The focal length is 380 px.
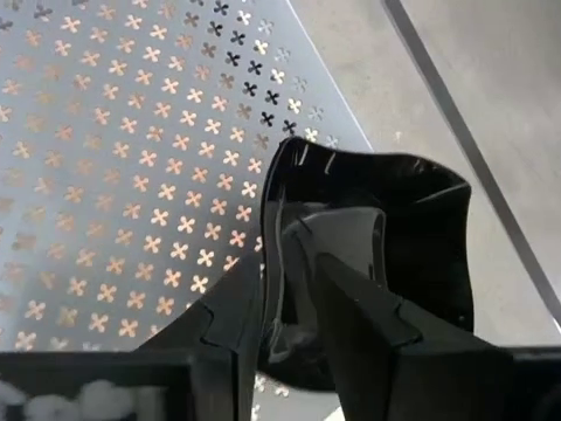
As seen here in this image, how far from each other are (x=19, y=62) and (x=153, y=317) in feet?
0.37

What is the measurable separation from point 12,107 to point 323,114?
0.434ft

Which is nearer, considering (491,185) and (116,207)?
(116,207)

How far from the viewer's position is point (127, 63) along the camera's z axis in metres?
0.16

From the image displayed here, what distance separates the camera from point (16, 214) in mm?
137

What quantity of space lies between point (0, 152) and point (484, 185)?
1633 mm

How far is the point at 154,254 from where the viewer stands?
0.500ft

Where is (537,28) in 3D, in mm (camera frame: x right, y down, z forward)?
(1126, -799, 1729)

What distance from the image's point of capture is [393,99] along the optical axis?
4.587 ft

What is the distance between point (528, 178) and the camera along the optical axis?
1599 millimetres

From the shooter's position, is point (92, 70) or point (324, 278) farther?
point (92, 70)

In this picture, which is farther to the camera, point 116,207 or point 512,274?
point 512,274

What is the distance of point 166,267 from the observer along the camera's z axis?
0.503 feet

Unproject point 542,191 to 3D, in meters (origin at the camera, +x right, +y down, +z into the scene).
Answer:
(1.073, -0.079, 1.616)

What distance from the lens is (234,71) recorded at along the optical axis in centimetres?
17.3

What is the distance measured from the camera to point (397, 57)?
144.3 centimetres

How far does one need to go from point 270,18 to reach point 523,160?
173.0cm

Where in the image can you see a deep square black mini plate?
(401,235)
